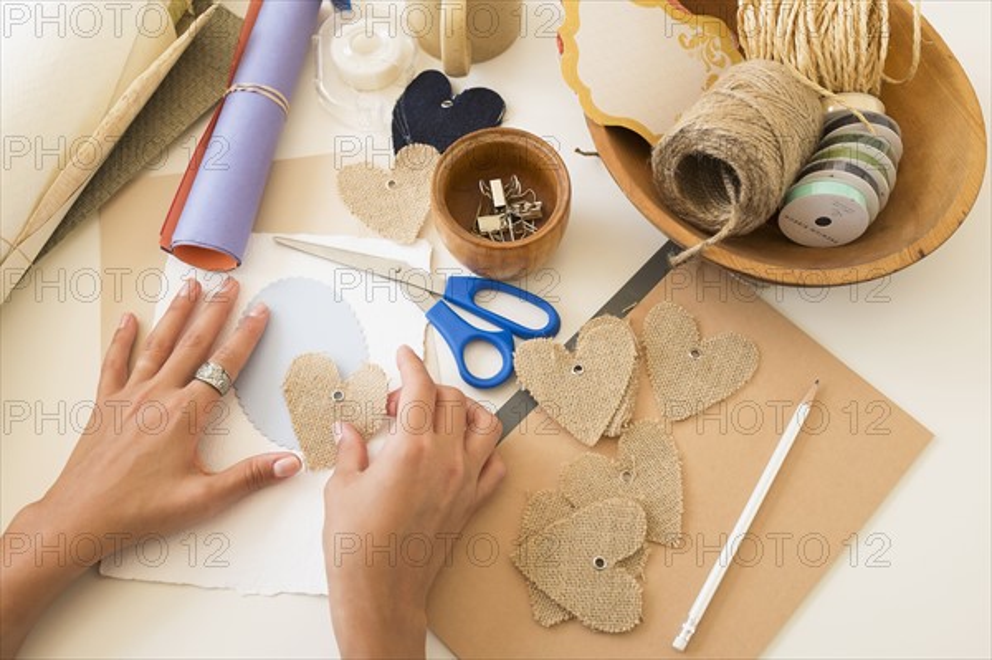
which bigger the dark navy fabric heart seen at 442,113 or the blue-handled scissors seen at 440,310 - the blue-handled scissors
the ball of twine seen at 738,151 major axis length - 128 mm
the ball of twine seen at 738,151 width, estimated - 72 mm
